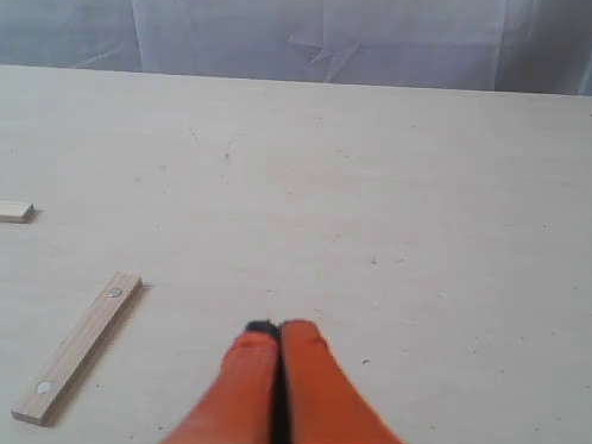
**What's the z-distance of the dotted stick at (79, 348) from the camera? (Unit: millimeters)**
~342mm.

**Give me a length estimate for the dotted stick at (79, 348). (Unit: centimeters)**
~11.3cm.

